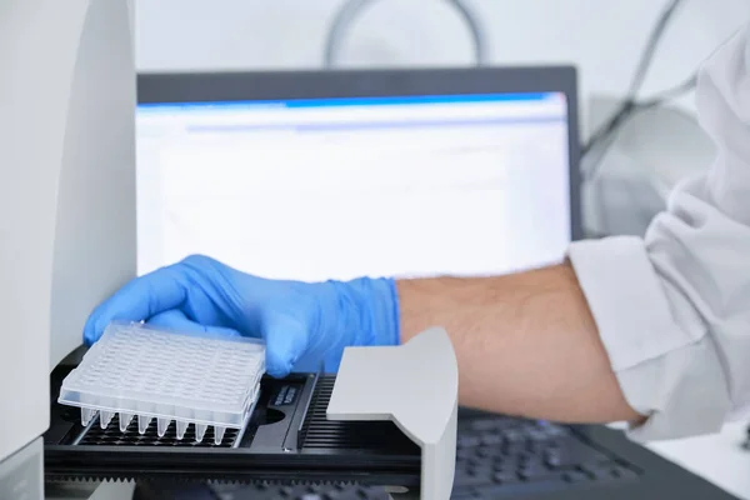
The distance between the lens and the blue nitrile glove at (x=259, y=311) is 66 cm.
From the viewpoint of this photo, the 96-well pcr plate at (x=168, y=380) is 53 cm away.
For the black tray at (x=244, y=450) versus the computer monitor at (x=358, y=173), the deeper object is the computer monitor.
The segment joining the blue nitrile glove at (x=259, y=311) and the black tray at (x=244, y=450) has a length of 16 cm.
